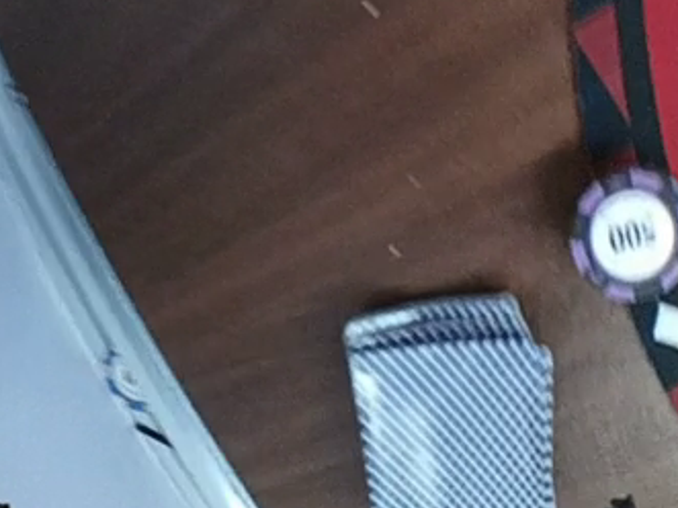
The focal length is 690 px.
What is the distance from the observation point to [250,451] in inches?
11.19

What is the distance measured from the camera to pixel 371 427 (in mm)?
232

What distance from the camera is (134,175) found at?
0.27m

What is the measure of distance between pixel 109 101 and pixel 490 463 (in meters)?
0.20

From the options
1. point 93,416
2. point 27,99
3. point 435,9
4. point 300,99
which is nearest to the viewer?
point 435,9

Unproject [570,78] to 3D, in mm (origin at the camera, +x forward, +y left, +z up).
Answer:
(216, -78, 57)

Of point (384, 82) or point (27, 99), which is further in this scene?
point (27, 99)

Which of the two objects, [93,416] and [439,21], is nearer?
[439,21]

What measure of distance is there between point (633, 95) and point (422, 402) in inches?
4.87

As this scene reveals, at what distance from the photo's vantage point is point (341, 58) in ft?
0.78

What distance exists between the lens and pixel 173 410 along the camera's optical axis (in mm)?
297

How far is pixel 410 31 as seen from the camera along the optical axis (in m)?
0.23

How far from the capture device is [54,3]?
26.4cm

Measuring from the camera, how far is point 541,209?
0.23m

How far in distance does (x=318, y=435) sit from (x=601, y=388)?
0.11 m

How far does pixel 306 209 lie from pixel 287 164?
18 mm

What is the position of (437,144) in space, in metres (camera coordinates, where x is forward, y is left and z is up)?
(0.233, -0.034, 0.037)

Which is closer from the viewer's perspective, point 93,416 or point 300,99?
point 300,99

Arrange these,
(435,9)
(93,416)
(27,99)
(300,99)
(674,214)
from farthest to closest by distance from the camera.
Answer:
(93,416) > (27,99) > (300,99) > (435,9) > (674,214)

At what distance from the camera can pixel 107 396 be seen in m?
0.32

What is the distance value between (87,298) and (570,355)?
211mm

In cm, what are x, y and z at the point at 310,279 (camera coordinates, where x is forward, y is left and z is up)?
(25.8, 1.1, -1.0)

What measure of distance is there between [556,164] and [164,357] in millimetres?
176
